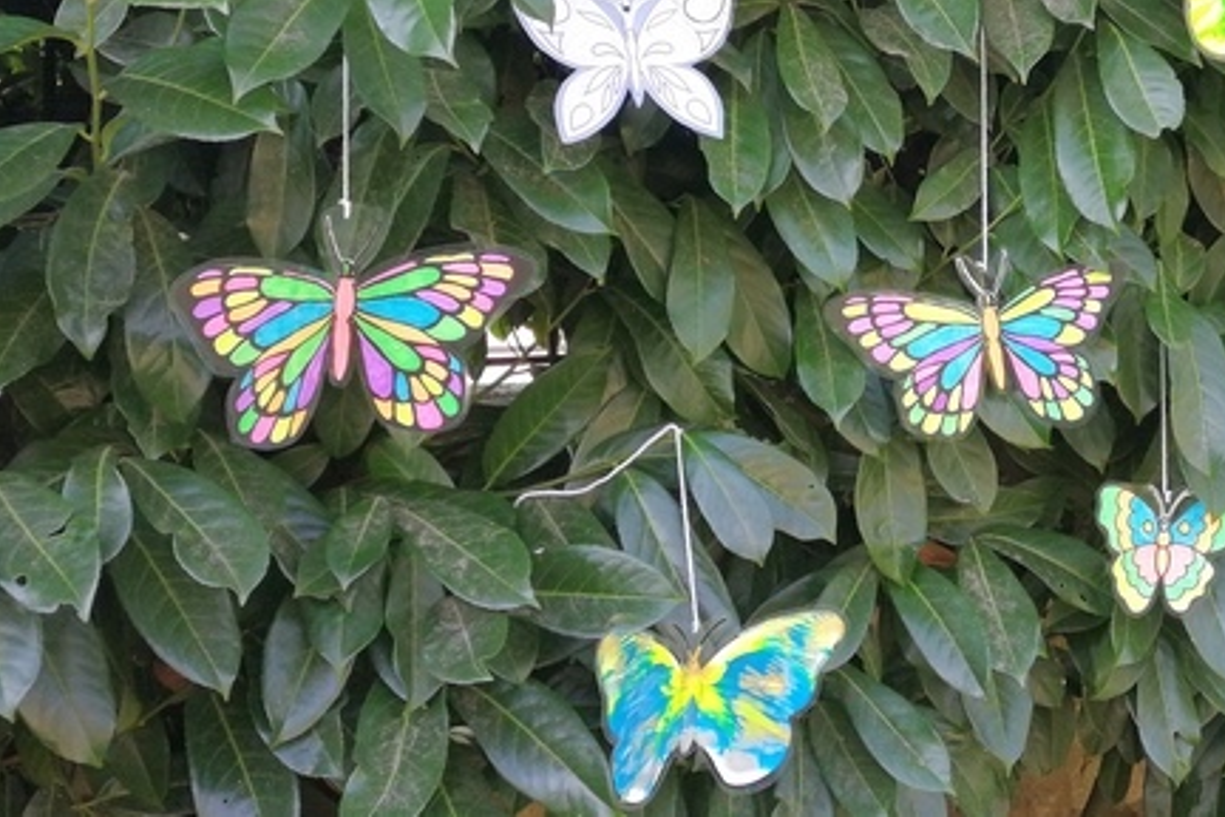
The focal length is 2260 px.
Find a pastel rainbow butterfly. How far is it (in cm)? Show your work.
Position in the image: (347, 336)
Edges: (202, 350), (534, 282)
Span in pixels = sqrt((534 - 202)^2 + (350 - 282)^2) = 339 px
Actual span: about 19.0 cm
Distance = focal length * actual span / span in pixels = 2260 * 19.0 / 339 = 126.7 cm
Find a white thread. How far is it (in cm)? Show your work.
Position in the image: (681, 509)
Edges: (616, 463), (701, 628)
Span in pixels = sqrt((701 - 616)^2 + (628 - 463)^2) = 186 px
Actual span: about 11.7 cm
Distance = focal length * actual span / span in pixels = 2260 * 11.7 / 186 = 142.2 cm
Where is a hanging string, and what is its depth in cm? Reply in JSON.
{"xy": [985, 112], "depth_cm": 148.3}
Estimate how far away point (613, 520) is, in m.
1.433
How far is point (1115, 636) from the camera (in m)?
1.557
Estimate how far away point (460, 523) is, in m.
1.346
